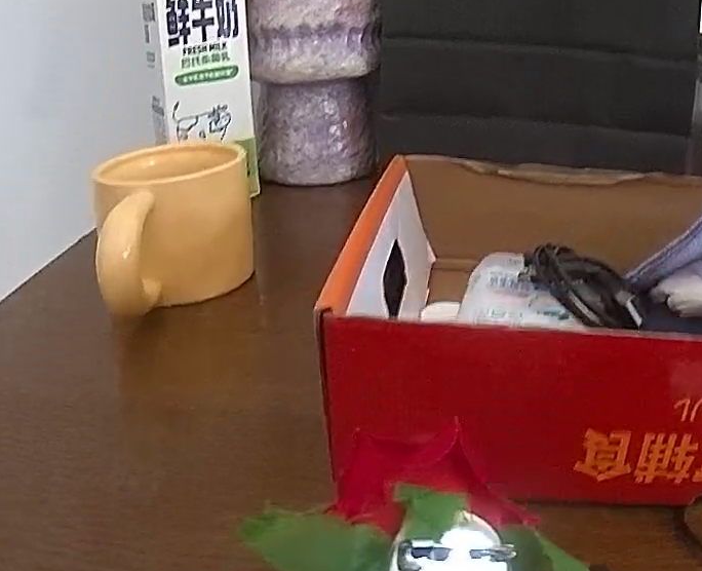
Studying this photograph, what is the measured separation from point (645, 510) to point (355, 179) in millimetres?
468

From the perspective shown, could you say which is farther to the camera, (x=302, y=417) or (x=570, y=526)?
(x=302, y=417)

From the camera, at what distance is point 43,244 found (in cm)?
87.9

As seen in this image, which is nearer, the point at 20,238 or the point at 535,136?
the point at 535,136

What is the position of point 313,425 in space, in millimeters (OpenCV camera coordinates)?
(-16, 59, 321)

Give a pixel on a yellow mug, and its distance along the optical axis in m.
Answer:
(178, 234), 0.426 m

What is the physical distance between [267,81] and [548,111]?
23.3cm

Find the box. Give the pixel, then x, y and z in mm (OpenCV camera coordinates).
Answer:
(665, 419), at (104, 43, 236)

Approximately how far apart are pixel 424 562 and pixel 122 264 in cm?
29.1

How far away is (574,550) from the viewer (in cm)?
23.9

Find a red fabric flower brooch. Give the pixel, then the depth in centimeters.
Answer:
[403,481], 14.1 centimeters

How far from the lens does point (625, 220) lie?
17.22 inches

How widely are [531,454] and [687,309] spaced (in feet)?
0.318

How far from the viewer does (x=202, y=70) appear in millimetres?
587

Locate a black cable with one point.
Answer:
[578,286]

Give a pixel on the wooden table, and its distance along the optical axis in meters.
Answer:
(49, 429), 0.329 meters

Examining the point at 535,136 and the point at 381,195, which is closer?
the point at 381,195

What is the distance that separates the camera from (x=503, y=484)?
10.21 inches

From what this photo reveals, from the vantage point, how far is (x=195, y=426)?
32.6cm

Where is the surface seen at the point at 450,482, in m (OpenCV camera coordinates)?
(0.019, 0.038, 0.144)

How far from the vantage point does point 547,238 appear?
451mm

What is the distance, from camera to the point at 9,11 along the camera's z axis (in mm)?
776
